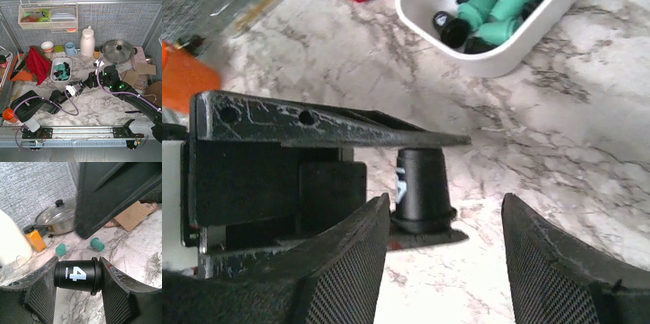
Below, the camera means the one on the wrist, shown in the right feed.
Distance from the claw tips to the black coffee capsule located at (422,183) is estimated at 33 millimetres.
